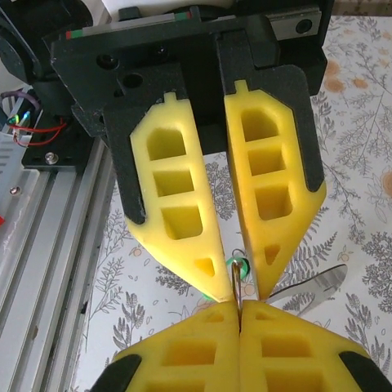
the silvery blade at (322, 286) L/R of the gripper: right
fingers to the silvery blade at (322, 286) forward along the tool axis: 16.3 cm
